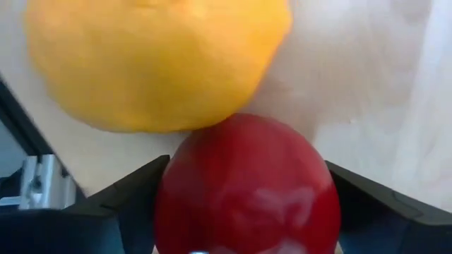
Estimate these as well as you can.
Input: Looking at a see-through print of this image from the printed side, is the orange lemon at <159, 60> to the right or left of the glossy red fruit at <247, 190>? Format: JSON
Output: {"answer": "left"}
Input: Which appears later when sweeping across the photo from left to right, the orange lemon at <159, 60> or the glossy red fruit at <247, 190>? Format: JSON
Output: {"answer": "the glossy red fruit"}
